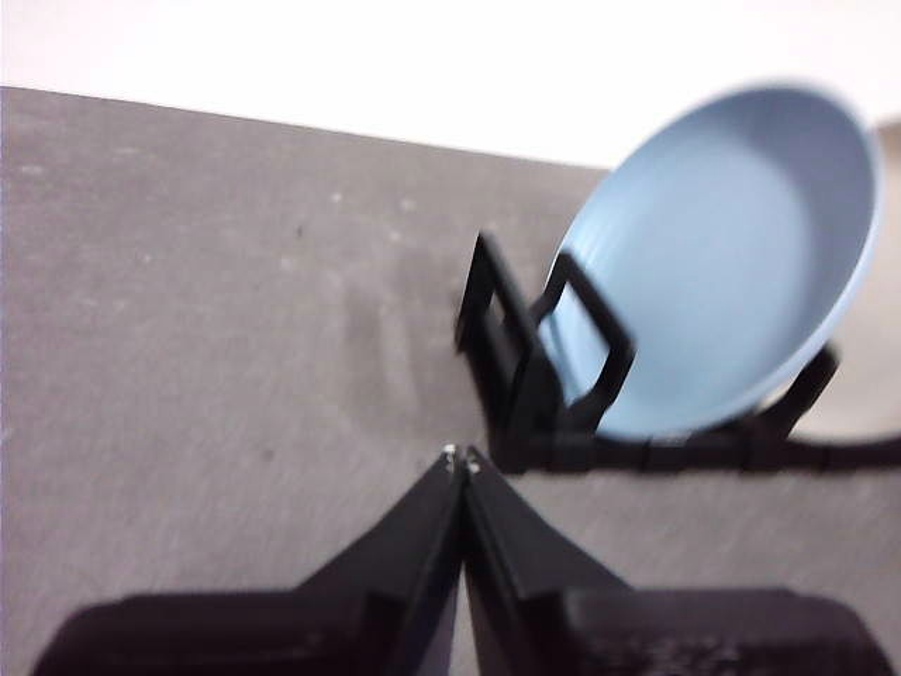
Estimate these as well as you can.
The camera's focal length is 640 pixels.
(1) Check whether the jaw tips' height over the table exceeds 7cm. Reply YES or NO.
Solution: YES
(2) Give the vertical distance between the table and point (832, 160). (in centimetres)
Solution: 16.6cm
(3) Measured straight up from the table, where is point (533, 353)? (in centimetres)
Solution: 7.3cm
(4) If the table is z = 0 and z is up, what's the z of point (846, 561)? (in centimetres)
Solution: 0.0cm
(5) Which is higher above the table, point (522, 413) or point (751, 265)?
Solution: Point (751, 265)
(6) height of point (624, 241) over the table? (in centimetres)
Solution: 7.6cm
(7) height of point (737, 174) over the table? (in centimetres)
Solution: 13.8cm
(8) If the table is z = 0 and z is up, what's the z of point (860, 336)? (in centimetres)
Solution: 7.4cm
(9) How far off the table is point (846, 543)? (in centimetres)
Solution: 0.0cm
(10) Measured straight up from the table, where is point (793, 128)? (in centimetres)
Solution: 17.1cm
